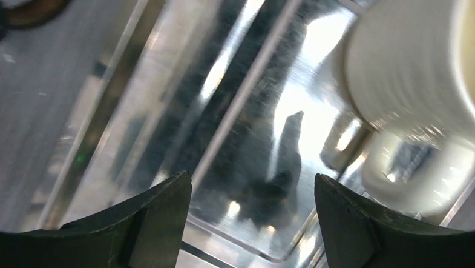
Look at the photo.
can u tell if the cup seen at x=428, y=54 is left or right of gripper right
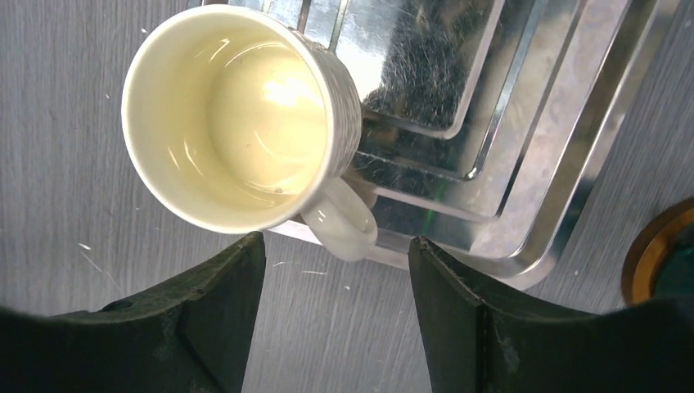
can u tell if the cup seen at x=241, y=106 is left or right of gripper left
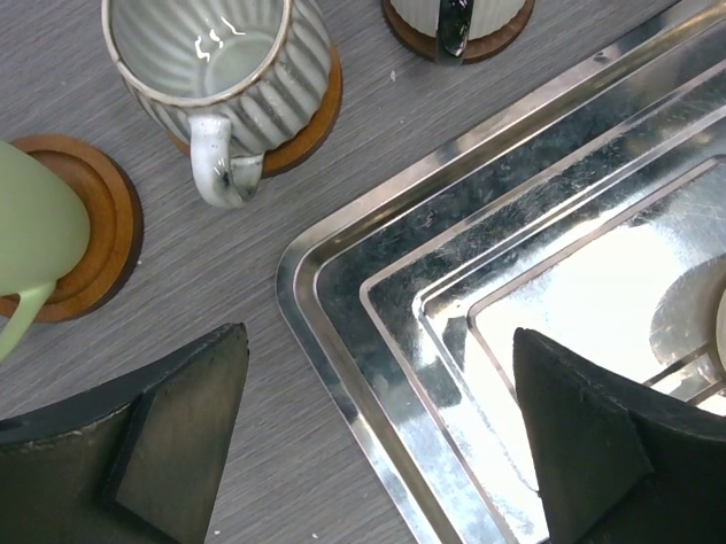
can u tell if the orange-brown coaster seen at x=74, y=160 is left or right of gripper left
